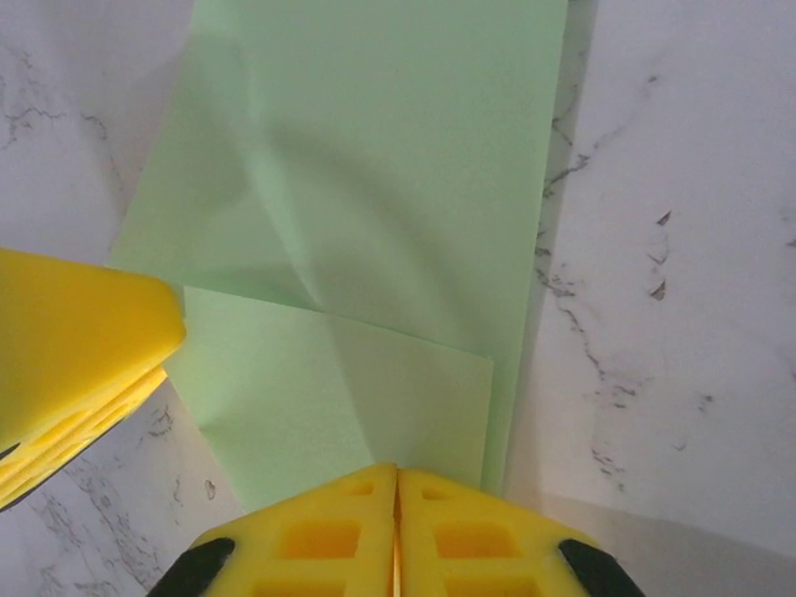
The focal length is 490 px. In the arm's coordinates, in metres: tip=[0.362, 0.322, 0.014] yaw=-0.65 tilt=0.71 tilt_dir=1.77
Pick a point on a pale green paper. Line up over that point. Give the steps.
Pale green paper: at (305, 397)
Spot straight below the gripper: (405, 489)
Offset right in the picture ≈ -0.022 m
Offset up in the picture ≈ 0.016 m
Picture right, in the arm's axes = (cos(yaw), sin(yaw)) = (cos(-0.65), sin(-0.65)) = (0.796, -0.605)
Picture up, in the arm's axes = (-sin(yaw), cos(yaw)) = (0.605, 0.796)
Move = offset right × picture right + offset up × picture up = -0.022 × (0.796, -0.605) + 0.016 × (0.605, 0.796) = (-0.008, 0.026) m
New position = tip + move = (0.362, 0.322) + (-0.008, 0.026) = (0.354, 0.348) m
Distance to move = √((-0.008)² + 0.026²) = 0.027 m
Lined up before the move (within 0.02 m)? 0.027 ≥ 0.02, so no
